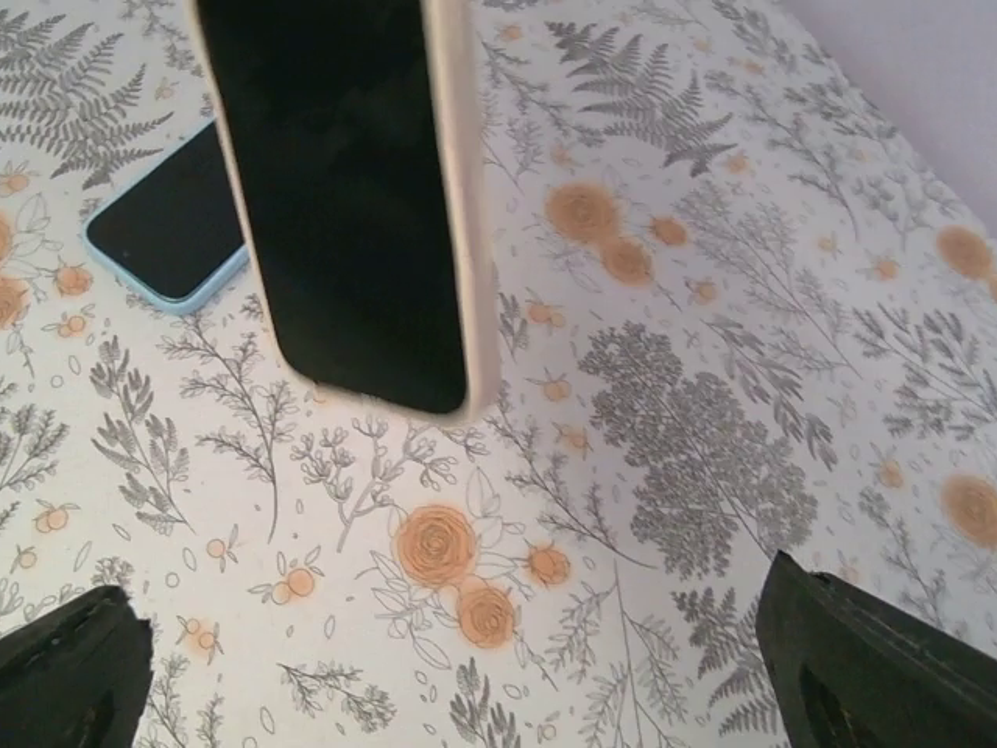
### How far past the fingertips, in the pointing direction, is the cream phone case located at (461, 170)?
The approach depth from the fingertips to the cream phone case located at (461, 170) is about 0.068 meters.

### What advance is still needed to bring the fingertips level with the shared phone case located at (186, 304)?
Projected onto the approach axis, the distance from the fingertips to the shared phone case located at (186, 304) comes to 0.252 meters.

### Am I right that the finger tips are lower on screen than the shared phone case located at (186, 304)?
Yes.

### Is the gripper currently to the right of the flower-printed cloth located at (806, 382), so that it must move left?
No

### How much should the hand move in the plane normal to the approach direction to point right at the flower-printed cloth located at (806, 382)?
To line the gripper up with the flower-printed cloth located at (806, 382) in its own frame, it should move 0.196 meters right and 0.096 meters down.

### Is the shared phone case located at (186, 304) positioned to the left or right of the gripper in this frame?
To reach the shared phone case located at (186, 304), the hand has to go left.

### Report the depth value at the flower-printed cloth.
Along the camera's viewing axis, the flower-printed cloth is 0.388 meters out.

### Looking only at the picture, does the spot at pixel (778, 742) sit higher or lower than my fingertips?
The spot at pixel (778, 742) is lower in the picture.

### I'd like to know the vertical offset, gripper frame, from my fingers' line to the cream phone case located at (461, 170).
On the wrist cam picture, the cream phone case located at (461, 170) is away from where the fingers aim, vertically, by 0.052 meters up.

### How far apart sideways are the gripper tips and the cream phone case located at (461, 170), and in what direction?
The left/right gap between the gripper fingers and the cream phone case located at (461, 170) measures 0.002 meters left.

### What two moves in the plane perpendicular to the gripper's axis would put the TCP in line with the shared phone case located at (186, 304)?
The alignment correction needed for the shared phone case located at (186, 304) in gripper coordinates is 0.146 meters left and 0.041 meters down.

